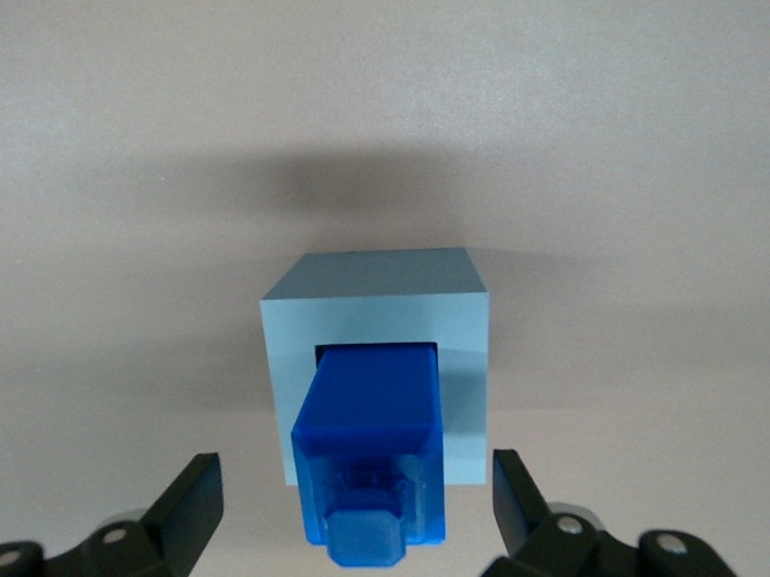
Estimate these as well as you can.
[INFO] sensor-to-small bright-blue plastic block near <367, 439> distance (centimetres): 14
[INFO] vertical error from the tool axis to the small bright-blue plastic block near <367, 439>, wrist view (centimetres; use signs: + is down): -1
